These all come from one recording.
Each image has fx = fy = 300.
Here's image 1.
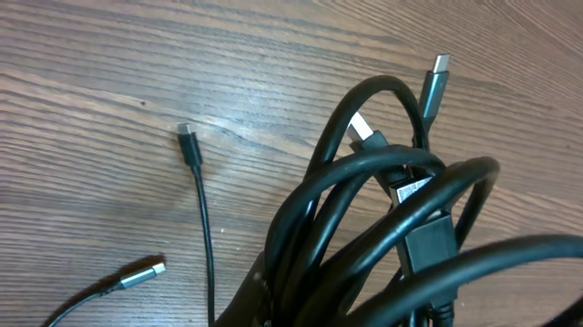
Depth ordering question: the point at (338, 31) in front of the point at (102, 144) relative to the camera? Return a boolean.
false
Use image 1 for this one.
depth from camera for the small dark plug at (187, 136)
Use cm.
21.3 cm
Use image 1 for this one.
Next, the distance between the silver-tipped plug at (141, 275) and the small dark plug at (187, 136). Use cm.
10.2 cm
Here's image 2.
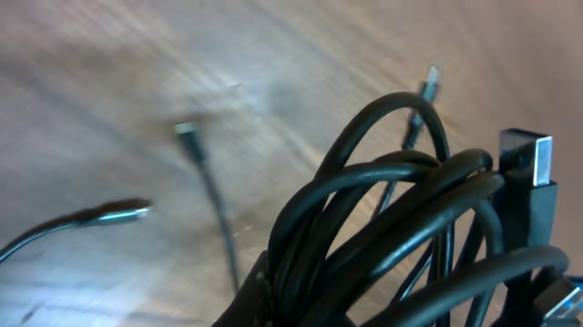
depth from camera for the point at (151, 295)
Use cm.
21.5 cm
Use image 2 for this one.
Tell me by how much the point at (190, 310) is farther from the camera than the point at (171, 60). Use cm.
3.0 cm
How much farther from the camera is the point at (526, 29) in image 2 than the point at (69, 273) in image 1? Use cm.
14.8 cm
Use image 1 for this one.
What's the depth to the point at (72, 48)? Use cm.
19.2 cm
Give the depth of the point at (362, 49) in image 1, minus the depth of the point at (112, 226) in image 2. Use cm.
7.9 cm
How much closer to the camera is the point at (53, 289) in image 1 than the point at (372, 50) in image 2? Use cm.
7.0 cm
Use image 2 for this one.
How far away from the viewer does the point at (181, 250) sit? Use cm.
21.9 cm
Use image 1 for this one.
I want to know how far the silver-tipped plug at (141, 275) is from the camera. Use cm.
20.4 cm
